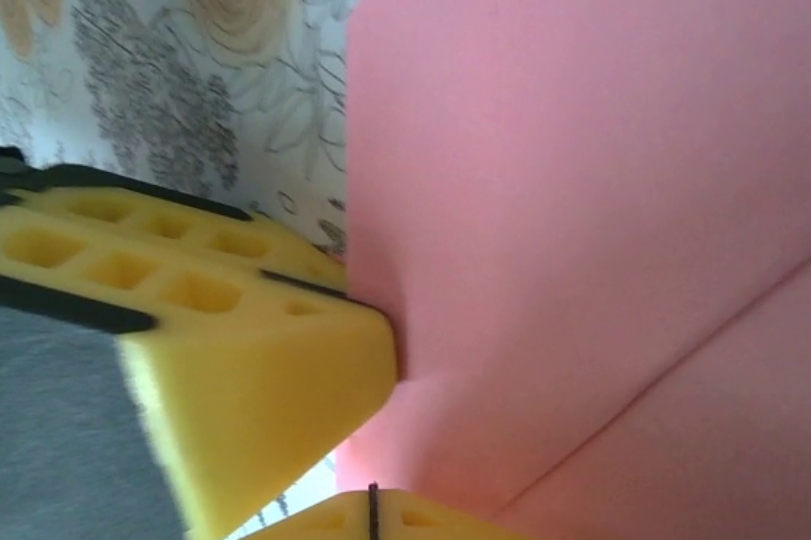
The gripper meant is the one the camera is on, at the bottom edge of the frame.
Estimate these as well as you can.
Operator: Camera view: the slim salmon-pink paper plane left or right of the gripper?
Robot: Right.
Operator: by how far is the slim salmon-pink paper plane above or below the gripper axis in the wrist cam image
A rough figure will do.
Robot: Up 6 centimeters.
